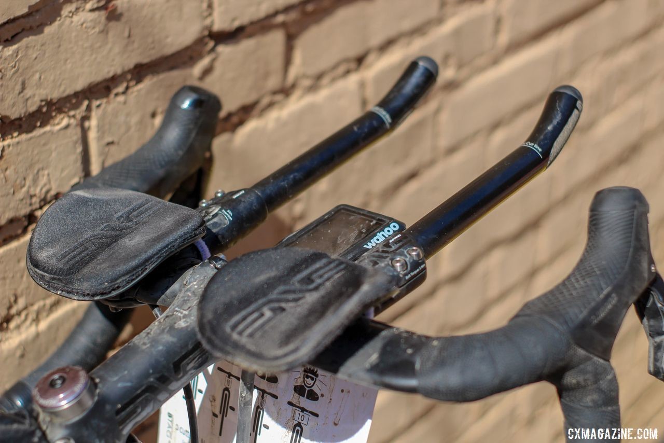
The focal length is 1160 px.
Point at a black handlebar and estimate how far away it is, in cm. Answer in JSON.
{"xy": [350, 137], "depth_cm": 83.7}
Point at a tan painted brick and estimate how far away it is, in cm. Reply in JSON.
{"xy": [284, 133], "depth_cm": 105.5}
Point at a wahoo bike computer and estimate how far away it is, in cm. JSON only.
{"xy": [344, 232], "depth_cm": 76.2}
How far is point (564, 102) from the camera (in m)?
0.828
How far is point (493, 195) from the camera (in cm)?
77.2
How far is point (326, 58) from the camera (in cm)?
107.9
